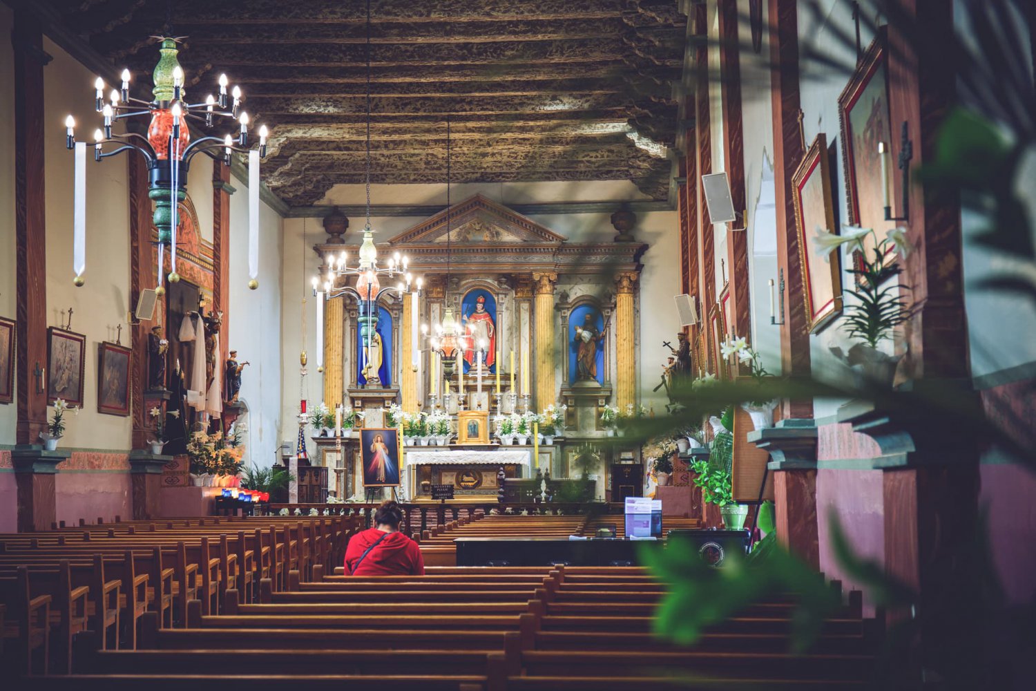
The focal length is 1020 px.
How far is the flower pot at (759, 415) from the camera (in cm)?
675.4
